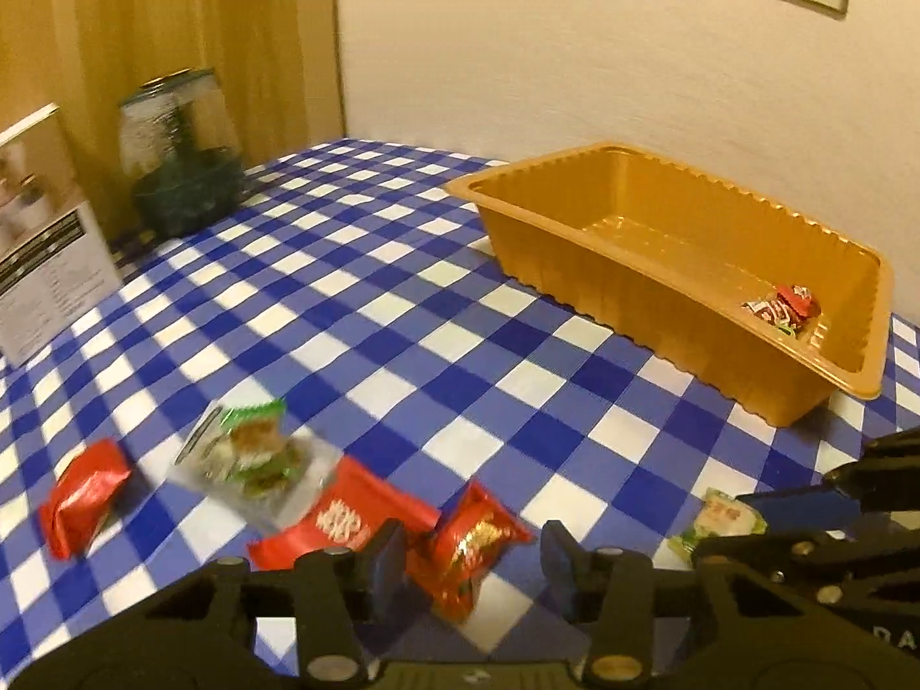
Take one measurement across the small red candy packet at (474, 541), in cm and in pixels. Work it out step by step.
Real span ≈ 4.3 cm
Edges: (430, 595), (504, 506)
Apparent span = √((504 − 430)² + (595 − 506)²) = 116 px
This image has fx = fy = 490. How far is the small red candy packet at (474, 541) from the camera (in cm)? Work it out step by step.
Distance = focal length × real span ÷ apparent span = 490 × 4.3 ÷ 116 = 18.2 cm
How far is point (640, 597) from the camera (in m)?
0.08
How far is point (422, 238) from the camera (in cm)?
36.9
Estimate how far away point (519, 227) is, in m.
0.27
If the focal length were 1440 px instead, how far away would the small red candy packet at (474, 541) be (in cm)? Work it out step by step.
Distance = focal length × real span ÷ apparent span = 1440 × 4.3 ÷ 116 = 53.4 cm
